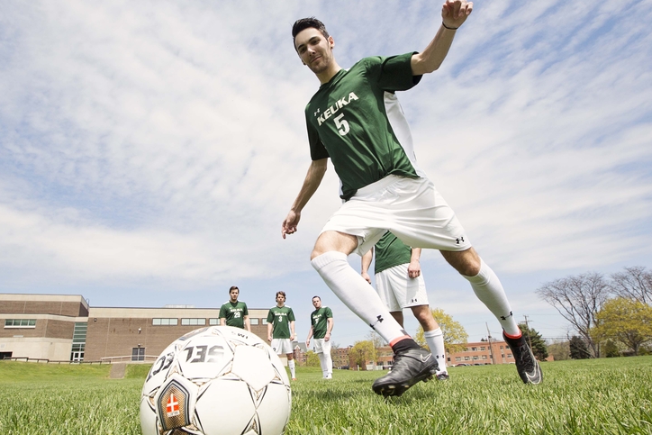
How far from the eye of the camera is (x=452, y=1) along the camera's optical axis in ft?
10.9

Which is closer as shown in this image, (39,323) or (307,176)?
(307,176)

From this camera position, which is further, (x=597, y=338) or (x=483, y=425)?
(x=597, y=338)

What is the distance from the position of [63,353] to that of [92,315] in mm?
6867

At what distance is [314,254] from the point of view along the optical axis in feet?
12.9

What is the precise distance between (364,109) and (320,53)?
743 mm

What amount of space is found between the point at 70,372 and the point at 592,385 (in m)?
40.8

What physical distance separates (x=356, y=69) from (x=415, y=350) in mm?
2726

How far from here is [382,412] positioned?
3.24 metres

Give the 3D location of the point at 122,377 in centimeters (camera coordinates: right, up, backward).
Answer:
(-1333, -1043, -2819)

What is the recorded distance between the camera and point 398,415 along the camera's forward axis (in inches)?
119

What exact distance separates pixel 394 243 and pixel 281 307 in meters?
8.56

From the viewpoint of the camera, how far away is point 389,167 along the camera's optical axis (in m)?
4.16

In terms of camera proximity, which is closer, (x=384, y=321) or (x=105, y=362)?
(x=384, y=321)

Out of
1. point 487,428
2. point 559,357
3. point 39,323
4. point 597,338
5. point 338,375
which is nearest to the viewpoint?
point 487,428

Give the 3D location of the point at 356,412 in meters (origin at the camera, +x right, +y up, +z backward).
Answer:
(0.21, -1.40, -3.23)

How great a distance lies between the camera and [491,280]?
4.70 m

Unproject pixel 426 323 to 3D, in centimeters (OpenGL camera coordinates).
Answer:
(166, -177, -755)

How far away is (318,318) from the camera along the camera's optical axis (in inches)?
616

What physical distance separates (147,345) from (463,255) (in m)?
74.4

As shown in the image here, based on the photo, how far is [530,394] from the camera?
3.96 metres

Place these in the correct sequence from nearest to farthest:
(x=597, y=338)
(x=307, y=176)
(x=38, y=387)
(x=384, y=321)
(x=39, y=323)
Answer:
(x=384, y=321)
(x=307, y=176)
(x=38, y=387)
(x=597, y=338)
(x=39, y=323)

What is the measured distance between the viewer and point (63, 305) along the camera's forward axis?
227 feet
